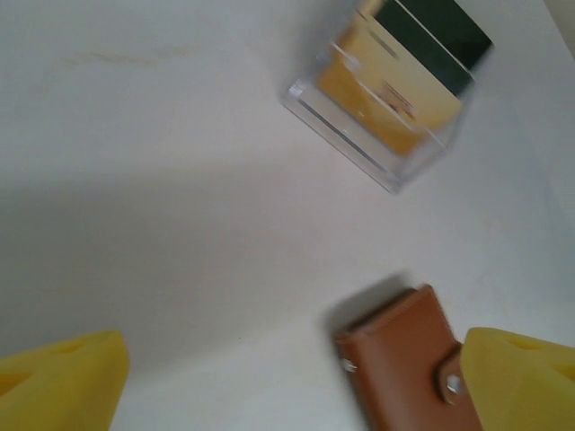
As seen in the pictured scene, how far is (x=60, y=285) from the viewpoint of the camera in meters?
0.144

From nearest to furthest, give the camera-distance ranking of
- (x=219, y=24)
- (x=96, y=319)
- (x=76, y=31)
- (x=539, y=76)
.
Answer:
1. (x=96, y=319)
2. (x=76, y=31)
3. (x=219, y=24)
4. (x=539, y=76)

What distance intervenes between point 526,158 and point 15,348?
44.5 cm

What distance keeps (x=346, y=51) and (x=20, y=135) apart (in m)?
0.187

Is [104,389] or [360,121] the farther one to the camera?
[360,121]

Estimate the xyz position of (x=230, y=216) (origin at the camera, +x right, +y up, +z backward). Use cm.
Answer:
(-3.1, -0.1, -19.0)

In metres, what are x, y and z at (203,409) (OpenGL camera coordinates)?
(-0.037, -0.087, -0.156)

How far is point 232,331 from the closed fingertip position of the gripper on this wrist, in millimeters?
87

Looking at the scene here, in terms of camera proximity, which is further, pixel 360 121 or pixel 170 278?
pixel 360 121

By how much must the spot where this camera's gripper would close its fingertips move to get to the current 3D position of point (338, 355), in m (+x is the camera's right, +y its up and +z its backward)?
(0.026, -0.043, -0.102)

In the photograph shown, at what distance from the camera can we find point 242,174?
20.2 cm

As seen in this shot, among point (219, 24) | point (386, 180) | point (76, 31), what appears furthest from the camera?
point (386, 180)

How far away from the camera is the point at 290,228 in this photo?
0.206 m

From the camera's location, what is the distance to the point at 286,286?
0.194m

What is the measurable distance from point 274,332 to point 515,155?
328 mm

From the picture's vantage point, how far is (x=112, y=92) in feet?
0.591

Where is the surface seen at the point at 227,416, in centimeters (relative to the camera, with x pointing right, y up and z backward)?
(-2.7, -9.2, -16.0)

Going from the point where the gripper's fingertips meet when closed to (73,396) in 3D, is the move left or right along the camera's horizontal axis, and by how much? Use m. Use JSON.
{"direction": "left", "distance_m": 0.046}

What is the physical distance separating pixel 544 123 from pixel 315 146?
0.354 m

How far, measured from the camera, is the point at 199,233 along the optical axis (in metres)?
0.179

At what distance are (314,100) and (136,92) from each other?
11.8 cm

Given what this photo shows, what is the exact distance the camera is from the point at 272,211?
0.670 feet

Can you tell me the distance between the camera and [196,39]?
0.216m

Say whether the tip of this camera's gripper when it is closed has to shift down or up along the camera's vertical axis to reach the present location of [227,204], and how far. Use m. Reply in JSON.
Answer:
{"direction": "up", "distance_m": 0.041}

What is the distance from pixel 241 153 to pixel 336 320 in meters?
0.111

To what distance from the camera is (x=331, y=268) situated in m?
0.211
